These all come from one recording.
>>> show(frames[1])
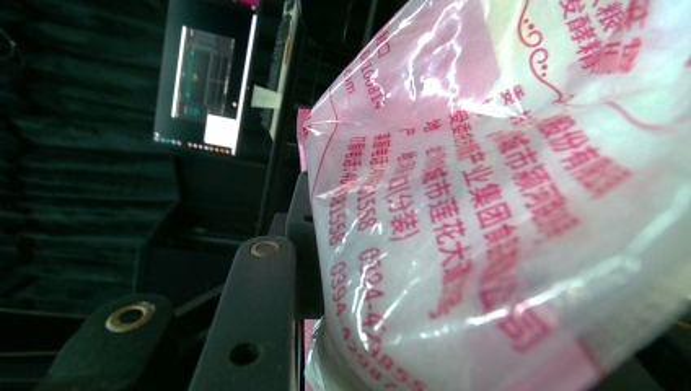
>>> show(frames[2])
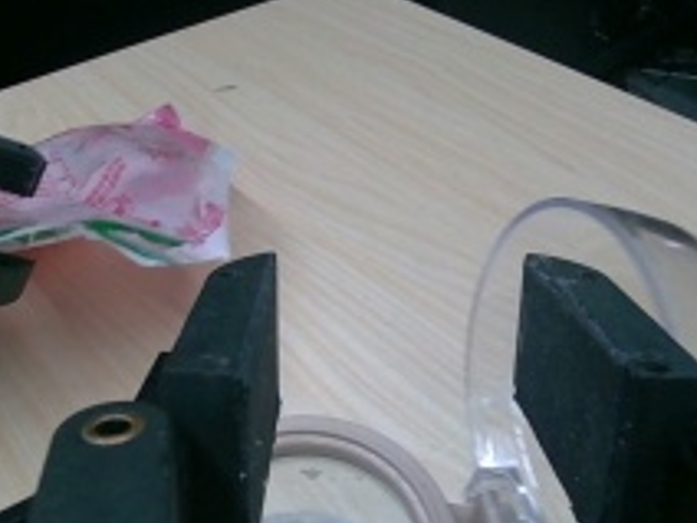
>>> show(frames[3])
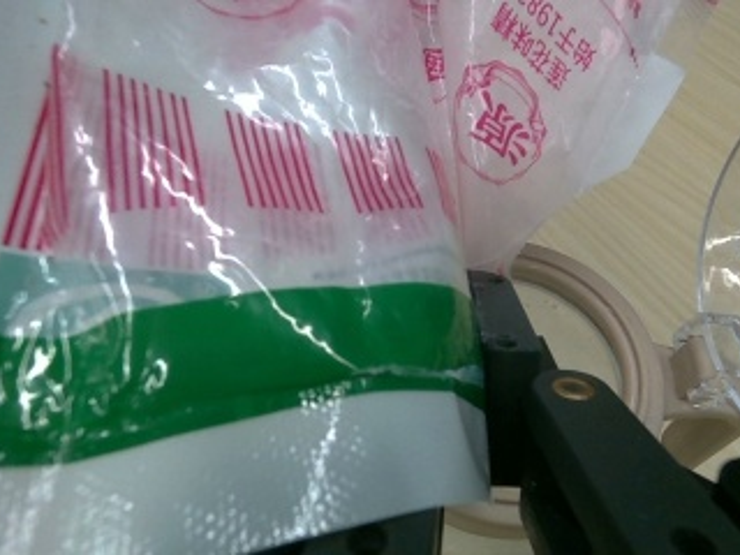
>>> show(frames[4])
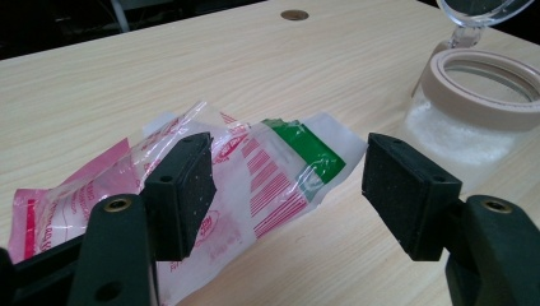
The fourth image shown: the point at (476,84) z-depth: 21.9 centimetres
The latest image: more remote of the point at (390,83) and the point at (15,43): the point at (15,43)
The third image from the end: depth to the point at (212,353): 7.4 centimetres
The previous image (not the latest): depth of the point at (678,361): 12.2 centimetres
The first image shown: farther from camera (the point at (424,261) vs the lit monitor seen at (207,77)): the lit monitor seen at (207,77)
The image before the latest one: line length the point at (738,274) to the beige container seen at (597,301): 3.5 centimetres
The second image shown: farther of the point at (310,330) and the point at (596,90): the point at (596,90)
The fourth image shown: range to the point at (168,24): 45.5 centimetres
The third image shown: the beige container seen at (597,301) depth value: 13.6 centimetres
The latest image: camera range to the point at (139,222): 6.3 centimetres
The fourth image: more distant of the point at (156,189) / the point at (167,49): the point at (167,49)
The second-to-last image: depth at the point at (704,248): 11.6 centimetres
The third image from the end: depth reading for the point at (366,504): 20.1 centimetres
